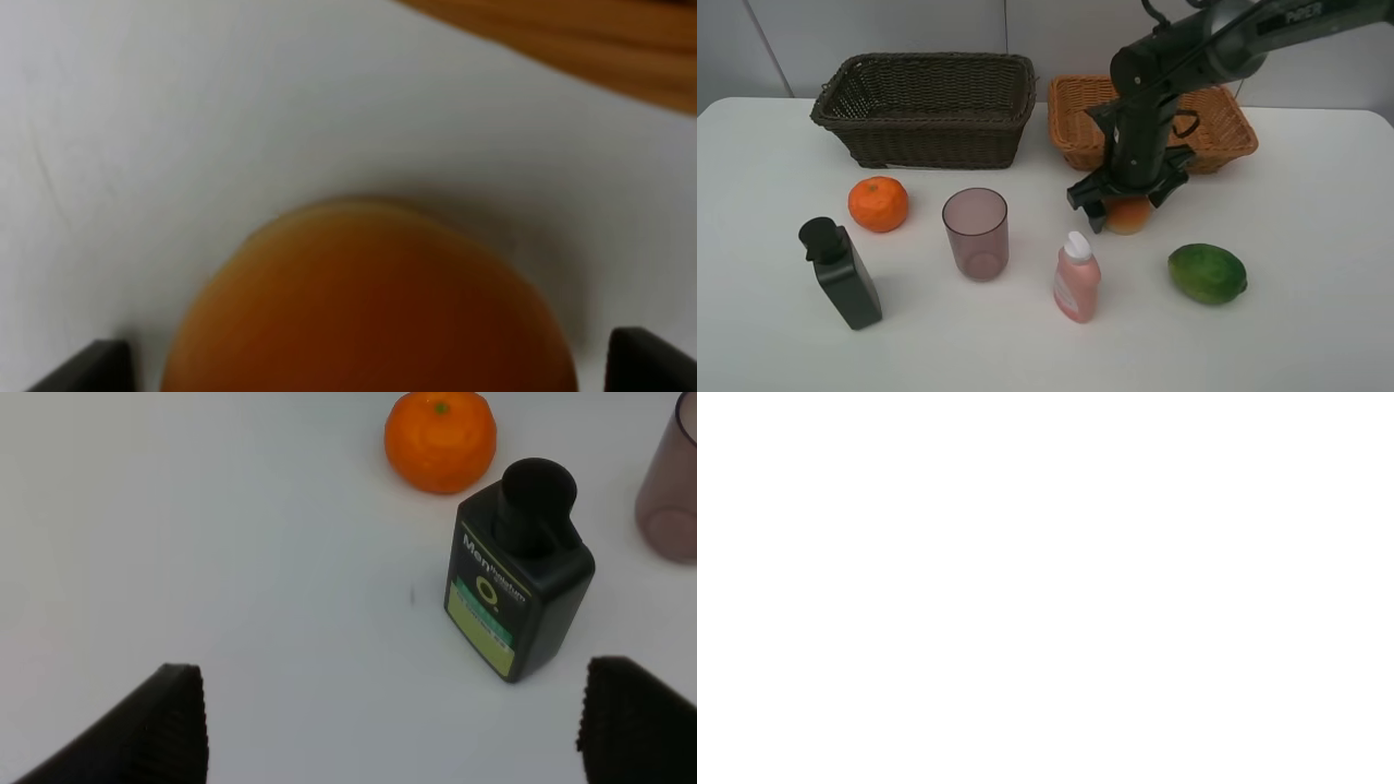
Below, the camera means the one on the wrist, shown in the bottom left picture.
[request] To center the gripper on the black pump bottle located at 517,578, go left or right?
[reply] Going by the photo, right.
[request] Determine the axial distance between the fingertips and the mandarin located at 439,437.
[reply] Roughly 317 mm.
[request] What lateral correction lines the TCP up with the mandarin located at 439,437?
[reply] 39 mm to the right.
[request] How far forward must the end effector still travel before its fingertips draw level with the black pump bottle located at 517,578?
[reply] Around 179 mm forward.
